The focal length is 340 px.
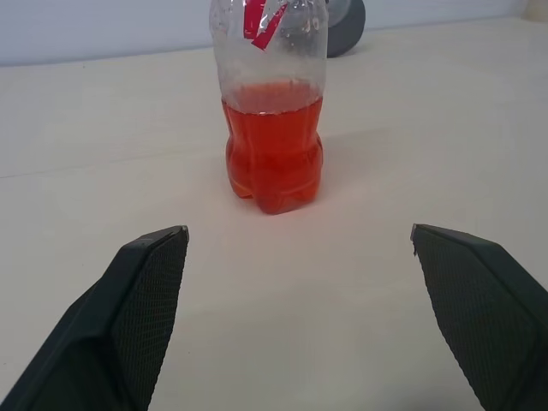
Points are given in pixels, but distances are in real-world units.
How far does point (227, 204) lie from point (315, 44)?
0.389ft

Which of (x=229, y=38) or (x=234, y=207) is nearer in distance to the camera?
(x=229, y=38)

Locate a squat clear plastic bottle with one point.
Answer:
[272, 112]

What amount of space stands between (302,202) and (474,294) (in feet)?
0.503

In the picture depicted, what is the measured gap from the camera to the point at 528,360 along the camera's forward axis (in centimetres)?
6.0

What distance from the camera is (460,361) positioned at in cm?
7.8

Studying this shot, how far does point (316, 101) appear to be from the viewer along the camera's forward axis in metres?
0.189

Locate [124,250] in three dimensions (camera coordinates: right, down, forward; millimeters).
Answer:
(-33, 10, 75)

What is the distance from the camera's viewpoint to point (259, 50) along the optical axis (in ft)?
0.527

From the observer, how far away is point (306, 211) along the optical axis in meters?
0.230

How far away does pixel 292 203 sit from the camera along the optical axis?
8.49 inches

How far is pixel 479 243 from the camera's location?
3.01 inches

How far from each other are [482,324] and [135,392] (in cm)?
7.1

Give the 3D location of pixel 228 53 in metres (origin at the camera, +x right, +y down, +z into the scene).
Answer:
(-0.023, -0.076, 0.166)

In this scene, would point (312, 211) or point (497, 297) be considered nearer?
point (497, 297)

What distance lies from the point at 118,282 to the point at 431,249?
7.7 centimetres

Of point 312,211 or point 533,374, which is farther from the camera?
point 312,211

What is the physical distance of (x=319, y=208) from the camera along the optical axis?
0.756 ft
